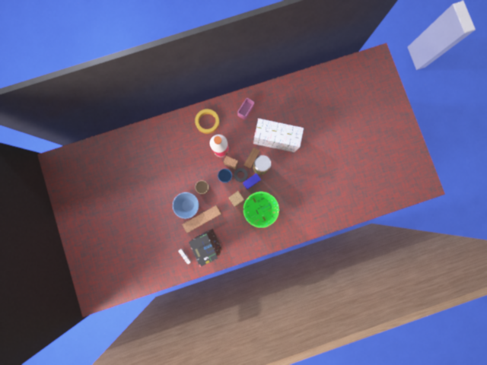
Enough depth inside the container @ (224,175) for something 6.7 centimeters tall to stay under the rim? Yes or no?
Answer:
no
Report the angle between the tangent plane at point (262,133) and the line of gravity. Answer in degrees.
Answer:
90
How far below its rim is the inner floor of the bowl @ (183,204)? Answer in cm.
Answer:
5.3
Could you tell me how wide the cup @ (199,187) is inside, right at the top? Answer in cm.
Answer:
5.2
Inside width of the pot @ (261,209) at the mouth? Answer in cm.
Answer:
13.1
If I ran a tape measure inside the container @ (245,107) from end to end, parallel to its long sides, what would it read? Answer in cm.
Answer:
7.3
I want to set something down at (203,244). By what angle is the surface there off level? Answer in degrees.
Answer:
0
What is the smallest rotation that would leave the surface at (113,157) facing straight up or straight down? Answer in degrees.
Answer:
0
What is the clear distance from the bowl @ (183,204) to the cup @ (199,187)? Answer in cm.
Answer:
2.2
